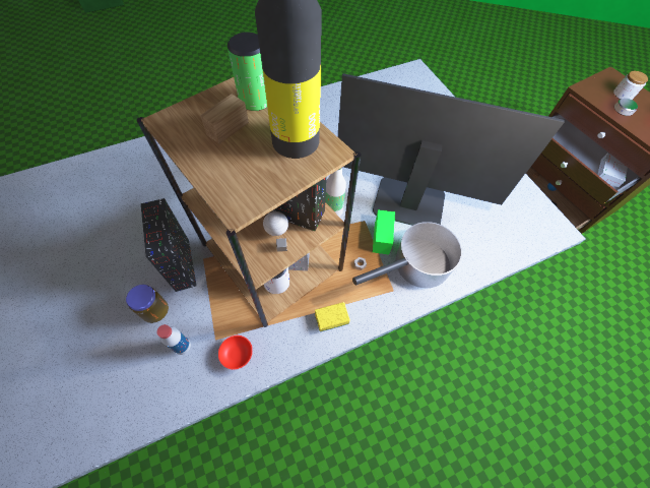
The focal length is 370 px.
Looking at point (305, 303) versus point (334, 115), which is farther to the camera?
point (334, 115)

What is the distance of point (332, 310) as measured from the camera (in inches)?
39.42

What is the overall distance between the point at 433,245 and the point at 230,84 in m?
0.732

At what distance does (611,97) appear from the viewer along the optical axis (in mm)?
1760

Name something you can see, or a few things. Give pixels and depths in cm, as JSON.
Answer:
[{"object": "sponge", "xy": [332, 316], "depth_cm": 99.3}, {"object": "bottle", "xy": [174, 339], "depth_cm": 87.7}, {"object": "can", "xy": [248, 70], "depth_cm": 64.5}, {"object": "jar", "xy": [147, 303], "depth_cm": 91.9}]

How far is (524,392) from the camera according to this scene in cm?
165.7

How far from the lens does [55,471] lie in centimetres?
83.2

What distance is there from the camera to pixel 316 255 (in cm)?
110.8

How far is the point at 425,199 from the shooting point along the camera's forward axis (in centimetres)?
122.1

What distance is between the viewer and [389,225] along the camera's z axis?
109.7 centimetres

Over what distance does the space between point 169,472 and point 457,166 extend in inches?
61.53

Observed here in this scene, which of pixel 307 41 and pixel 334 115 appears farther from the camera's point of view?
pixel 334 115

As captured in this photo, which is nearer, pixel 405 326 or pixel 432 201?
pixel 432 201

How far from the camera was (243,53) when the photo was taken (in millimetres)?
621

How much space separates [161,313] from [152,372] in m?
0.149

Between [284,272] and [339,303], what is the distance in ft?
0.580

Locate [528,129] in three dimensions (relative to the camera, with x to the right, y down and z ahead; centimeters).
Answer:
(47.8, -26.8, 86.8)

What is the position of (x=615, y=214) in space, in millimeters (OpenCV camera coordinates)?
(1698, -175, 2158)
